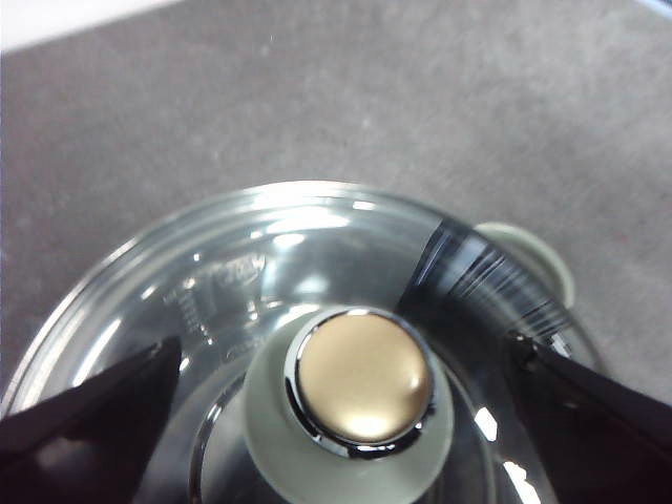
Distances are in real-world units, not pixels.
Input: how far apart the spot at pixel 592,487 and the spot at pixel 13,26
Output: approx 59.5 centimeters
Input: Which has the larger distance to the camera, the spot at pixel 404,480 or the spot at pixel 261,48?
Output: The spot at pixel 261,48, by depth.
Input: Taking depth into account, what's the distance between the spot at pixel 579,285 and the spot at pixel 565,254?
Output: Around 3.1 centimeters, point to point.
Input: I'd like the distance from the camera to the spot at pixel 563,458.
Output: The spot at pixel 563,458 sits about 10.5 centimeters away.
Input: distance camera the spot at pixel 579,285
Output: It's roughly 41.3 centimeters from the lens.
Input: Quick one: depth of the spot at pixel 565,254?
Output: The camera is 42.9 centimeters from the spot at pixel 565,254.
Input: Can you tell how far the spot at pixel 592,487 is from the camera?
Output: 9.6 centimeters, roughly.
